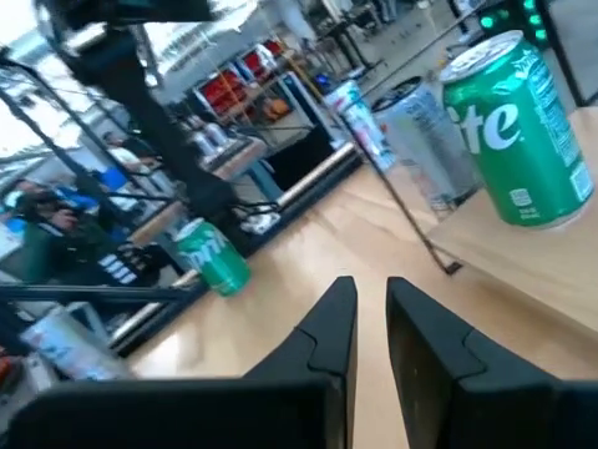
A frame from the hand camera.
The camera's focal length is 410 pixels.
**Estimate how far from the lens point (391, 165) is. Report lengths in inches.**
around 25.9 in

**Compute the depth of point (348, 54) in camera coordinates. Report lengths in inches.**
around 169.8 in

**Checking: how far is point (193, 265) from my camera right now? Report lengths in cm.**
around 63.4 cm

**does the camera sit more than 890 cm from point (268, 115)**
no

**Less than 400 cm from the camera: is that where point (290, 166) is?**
yes

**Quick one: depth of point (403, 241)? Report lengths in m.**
around 0.457 m

